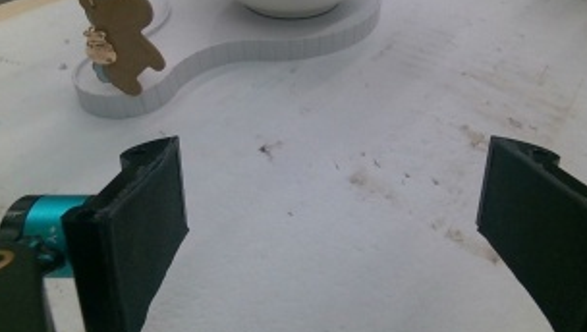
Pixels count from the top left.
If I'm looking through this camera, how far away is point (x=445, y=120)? 9.5 inches
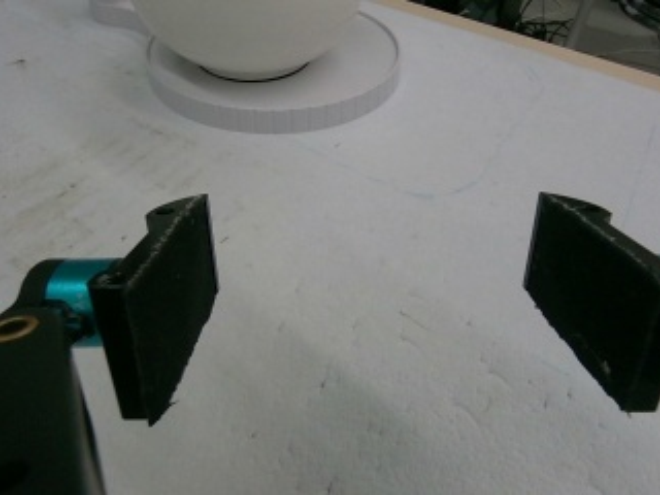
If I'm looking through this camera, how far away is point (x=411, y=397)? 6.1 inches
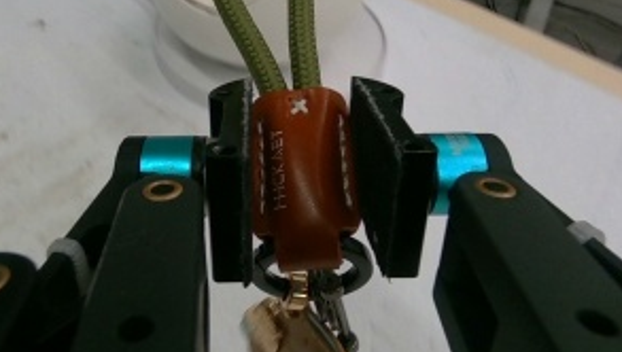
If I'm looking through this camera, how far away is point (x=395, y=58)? 13.6 inches
